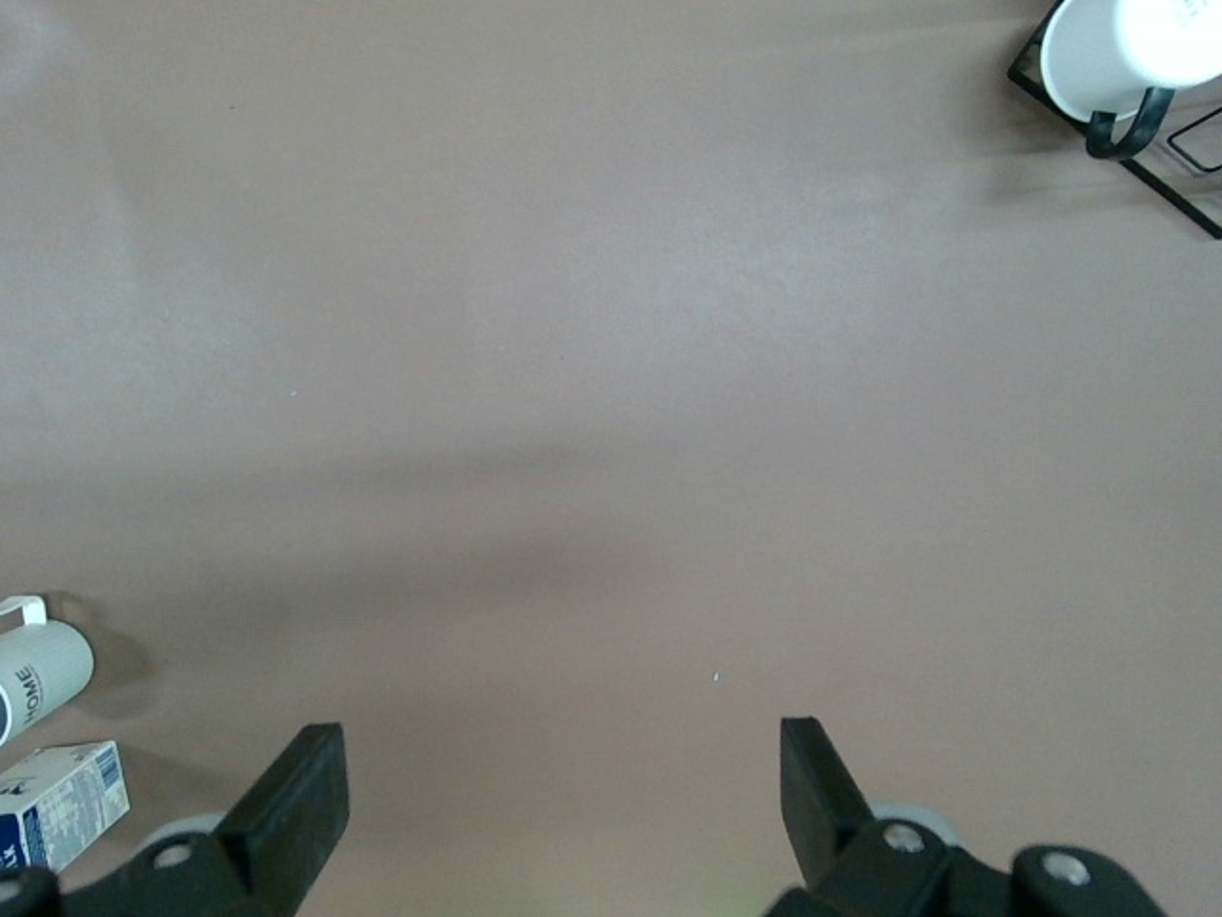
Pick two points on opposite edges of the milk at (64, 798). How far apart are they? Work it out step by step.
Actual size ≈ 10.6 cm
Endpoints: (64, 746), (64, 868)
Size in the image = 868 - 746 = 122 px
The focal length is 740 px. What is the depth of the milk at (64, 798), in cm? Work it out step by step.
Distance from the camera = focal length * actual size / size in the image = 740 * 10.6 / 122 = 64.3 cm
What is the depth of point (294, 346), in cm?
61.4
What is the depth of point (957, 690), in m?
0.65
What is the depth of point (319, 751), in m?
0.14
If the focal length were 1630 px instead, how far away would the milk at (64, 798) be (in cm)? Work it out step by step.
Distance from the camera = focal length * actual size / size in the image = 1630 * 10.6 / 122 = 141.6 cm
